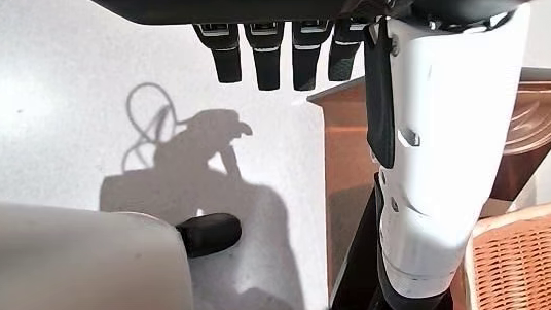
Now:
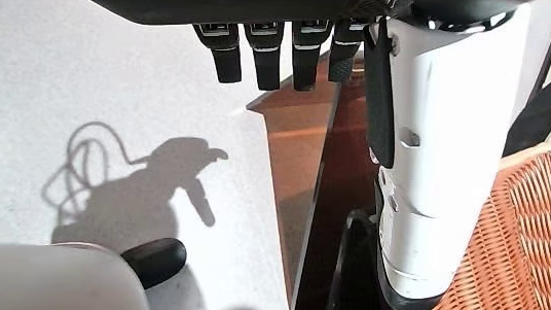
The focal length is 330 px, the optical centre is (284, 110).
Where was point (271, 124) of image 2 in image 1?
[330, 117]
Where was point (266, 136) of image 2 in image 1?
[323, 129]
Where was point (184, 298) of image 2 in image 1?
[236, 267]
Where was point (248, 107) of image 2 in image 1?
[309, 99]
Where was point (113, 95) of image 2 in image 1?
[188, 75]
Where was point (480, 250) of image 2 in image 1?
[538, 282]
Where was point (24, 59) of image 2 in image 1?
[115, 36]
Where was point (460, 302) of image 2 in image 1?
out of view
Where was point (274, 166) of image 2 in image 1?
[329, 159]
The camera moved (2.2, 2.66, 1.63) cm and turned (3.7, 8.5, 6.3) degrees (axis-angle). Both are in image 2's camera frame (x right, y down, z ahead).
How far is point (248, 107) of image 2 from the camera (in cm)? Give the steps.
Same point in image 1: (309, 99)
Lens distortion: small
With the camera's turn undone = (309, 99) rotated by (-3.7, -8.5, -6.3) degrees = (260, 120)
Shift in y = 120 - 107 = 13 px
Pixels from centre = 120 - 110 = 10 px
Depth = (focal length · move down - pixels from centre · move ahead) / shift = (330 · 2.66 - 10 · 1.63) / 13 = (877.8 - 16.3) / 13 = 861.5 / 13 = 66.3 cm
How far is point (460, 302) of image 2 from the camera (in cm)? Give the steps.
Same point in image 1: out of view, so can't triangulate
Depth ≈ 34.0 cm
